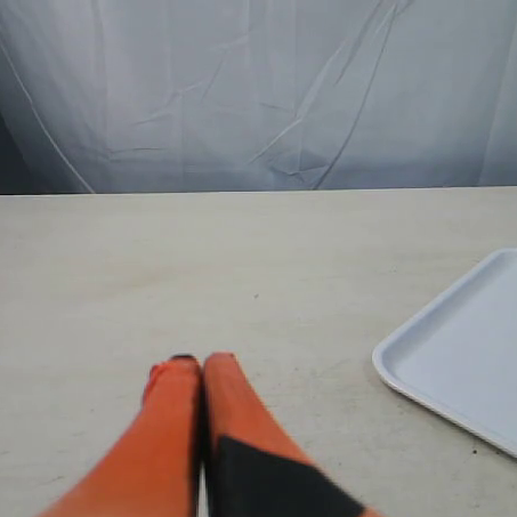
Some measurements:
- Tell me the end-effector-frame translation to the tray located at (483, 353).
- right 0.222 meters / down 0.158 meters / forward 0.281 meters
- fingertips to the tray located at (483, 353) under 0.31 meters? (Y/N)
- N
